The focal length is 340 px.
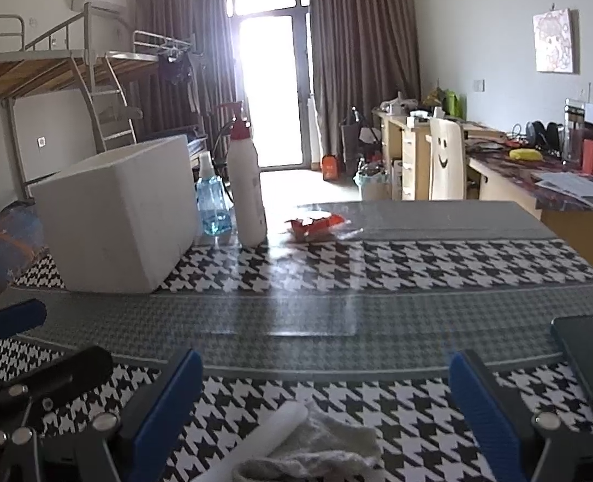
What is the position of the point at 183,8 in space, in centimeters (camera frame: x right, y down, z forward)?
(-140.1, -277.5, 312.8)

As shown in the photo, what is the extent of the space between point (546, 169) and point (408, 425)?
0.962m

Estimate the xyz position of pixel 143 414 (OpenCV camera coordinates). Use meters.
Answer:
(-0.041, 0.044, 0.073)

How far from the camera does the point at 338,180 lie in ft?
11.207

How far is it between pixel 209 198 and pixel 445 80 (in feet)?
9.091

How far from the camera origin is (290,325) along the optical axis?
0.301 meters

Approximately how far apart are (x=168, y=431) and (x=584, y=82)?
4.994 feet

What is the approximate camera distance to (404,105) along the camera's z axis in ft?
8.806

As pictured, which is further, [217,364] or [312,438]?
[217,364]

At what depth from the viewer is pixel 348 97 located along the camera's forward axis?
3468mm

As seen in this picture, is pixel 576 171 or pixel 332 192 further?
pixel 332 192

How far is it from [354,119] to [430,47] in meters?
1.115

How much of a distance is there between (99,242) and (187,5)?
408.1cm

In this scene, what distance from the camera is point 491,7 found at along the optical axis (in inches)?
55.37

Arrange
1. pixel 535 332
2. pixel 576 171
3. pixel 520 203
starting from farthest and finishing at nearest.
pixel 576 171 > pixel 520 203 > pixel 535 332

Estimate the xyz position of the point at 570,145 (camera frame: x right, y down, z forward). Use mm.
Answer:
(918, -347, 819)

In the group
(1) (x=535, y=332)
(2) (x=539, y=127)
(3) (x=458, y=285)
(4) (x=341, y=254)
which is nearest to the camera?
(1) (x=535, y=332)

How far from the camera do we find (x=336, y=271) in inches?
15.09

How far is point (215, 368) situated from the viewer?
0.849ft

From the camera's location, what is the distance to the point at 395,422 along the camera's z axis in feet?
0.630

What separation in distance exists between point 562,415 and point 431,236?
309mm

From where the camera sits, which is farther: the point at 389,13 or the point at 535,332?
the point at 389,13

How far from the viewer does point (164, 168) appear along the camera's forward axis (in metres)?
0.401
